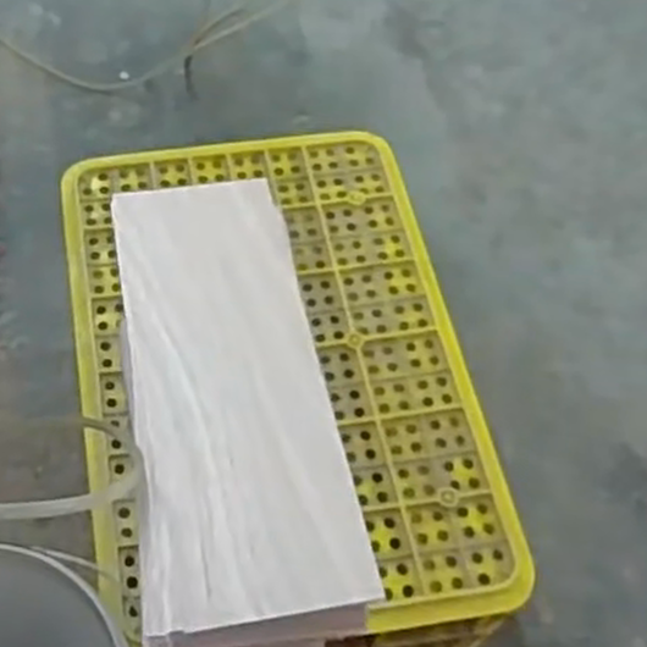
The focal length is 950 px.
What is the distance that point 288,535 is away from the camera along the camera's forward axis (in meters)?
0.618

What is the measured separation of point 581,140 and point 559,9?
13.14 inches

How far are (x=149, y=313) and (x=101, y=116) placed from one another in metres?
0.968

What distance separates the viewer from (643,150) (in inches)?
64.73

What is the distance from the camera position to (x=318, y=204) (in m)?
1.140

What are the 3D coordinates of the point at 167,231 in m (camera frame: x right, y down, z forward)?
(-0.121, -0.071, 0.722)

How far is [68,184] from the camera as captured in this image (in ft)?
3.623

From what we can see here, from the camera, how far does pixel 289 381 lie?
26.41 inches

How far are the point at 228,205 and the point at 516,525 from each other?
17.33 inches

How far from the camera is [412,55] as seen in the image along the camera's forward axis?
1.732m

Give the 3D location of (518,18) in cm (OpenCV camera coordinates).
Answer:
(35.6, -57.1, 181.8)

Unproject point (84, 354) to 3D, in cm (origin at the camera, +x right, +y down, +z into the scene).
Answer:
(-25.4, 3.2, 98.7)

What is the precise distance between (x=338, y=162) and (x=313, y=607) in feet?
2.263

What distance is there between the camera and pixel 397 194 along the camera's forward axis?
1164mm

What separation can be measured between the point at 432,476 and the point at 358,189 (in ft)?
1.203

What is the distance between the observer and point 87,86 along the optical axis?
1.601m

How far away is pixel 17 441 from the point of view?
1.257 m
